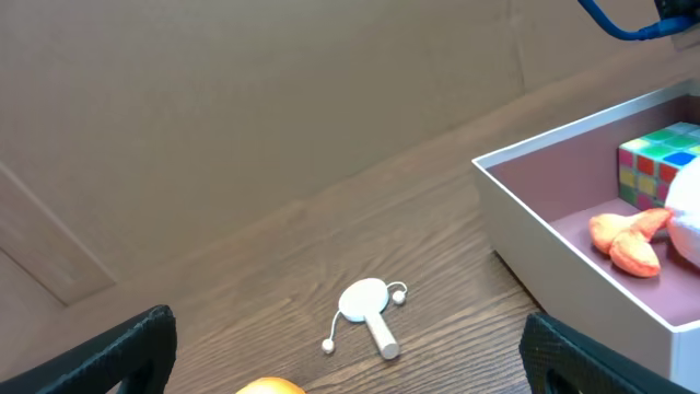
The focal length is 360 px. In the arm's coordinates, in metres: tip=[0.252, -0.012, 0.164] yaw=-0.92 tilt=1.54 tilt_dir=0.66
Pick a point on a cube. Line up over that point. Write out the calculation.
Cube: pixel (654, 154)
Where the gripper would land: below the picture
Gap right in the picture ≈ 0.209 m
Gap up in the picture ≈ 0.190 m
Picture right, in the arm's axes = (cos(yaw), sin(yaw)) = (cos(-0.92), sin(-0.92)) = (0.606, -0.796)
Picture up, in the arm's axes = (-sin(yaw), cos(yaw)) = (0.796, 0.606)
Move = gap right · picture right + gap up · picture up = 0.209 · (0.606, -0.796) + 0.190 · (0.796, 0.606) = (0.278, -0.051) m
New position = tip + move = (0.252, -0.012) + (0.278, -0.051) = (0.530, -0.063) m
Length of the move = √(0.278² + (-0.051)²) = 0.283 m
Lined up already (within 0.02 m)? 0.283 ≥ 0.02, so no
